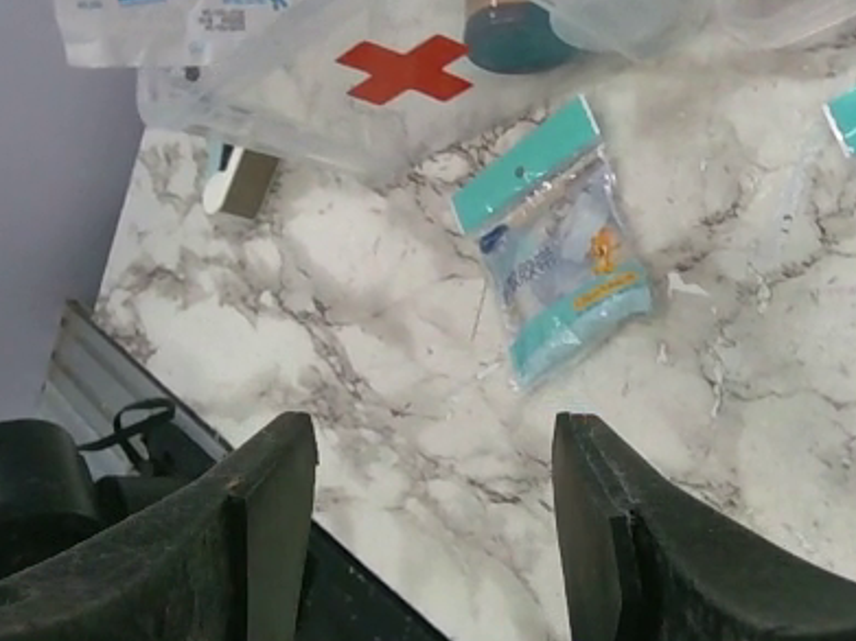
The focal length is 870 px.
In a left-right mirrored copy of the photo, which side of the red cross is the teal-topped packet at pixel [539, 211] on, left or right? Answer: Left.
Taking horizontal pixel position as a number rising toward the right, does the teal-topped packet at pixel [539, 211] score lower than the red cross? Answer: No.
